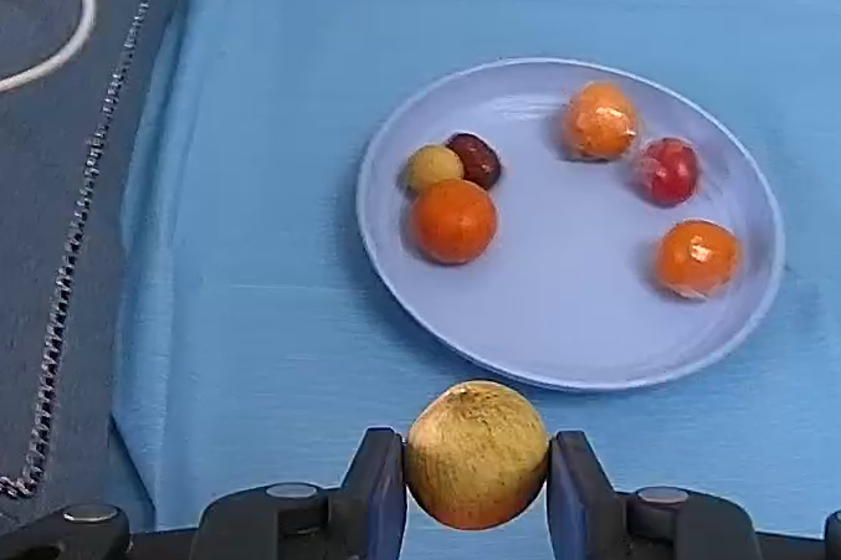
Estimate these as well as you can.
Query: Does the orange @ [455, 220] stretch wider than 2 cm?
Result: Yes.
Query: Which lies at a shorter distance from the camera: the yellowish ball @ [476, 450] or the orange @ [455, 220]?
Result: yellowish ball
